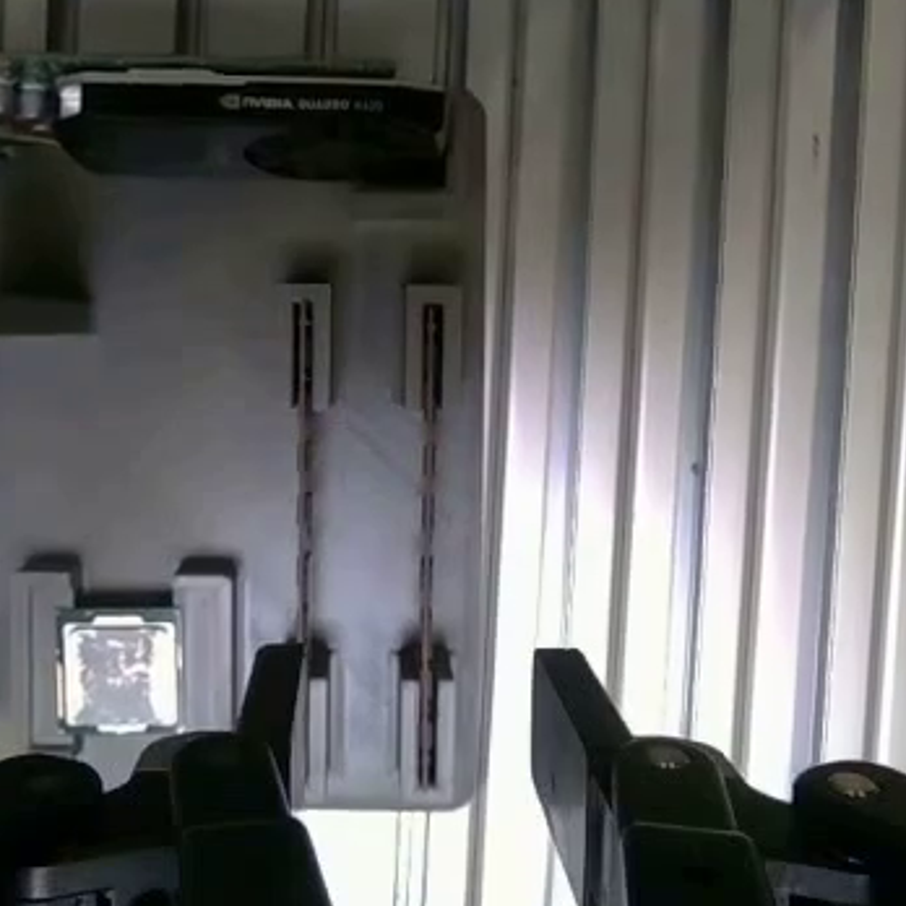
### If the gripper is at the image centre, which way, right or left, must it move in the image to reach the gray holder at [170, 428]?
Left

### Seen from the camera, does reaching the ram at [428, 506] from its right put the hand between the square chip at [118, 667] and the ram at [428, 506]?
No

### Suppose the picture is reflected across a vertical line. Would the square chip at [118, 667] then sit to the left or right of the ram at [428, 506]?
Right

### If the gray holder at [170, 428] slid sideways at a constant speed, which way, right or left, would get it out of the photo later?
Right

